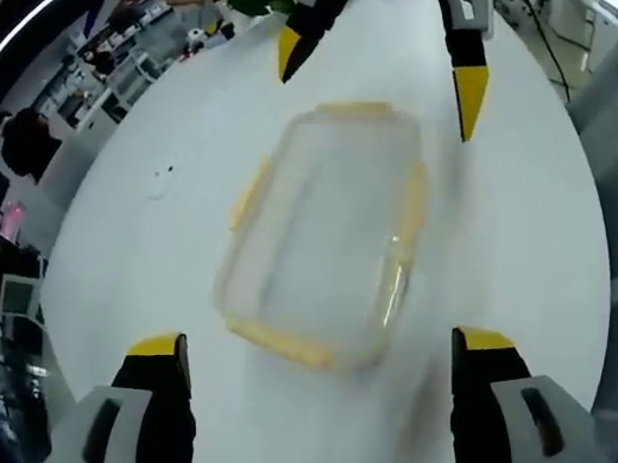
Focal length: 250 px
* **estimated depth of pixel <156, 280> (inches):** 10.6
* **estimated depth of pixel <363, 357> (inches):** 6.7
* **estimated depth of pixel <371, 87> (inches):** 11.5
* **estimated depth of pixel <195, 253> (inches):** 10.4
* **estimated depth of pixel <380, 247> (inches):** 7.9
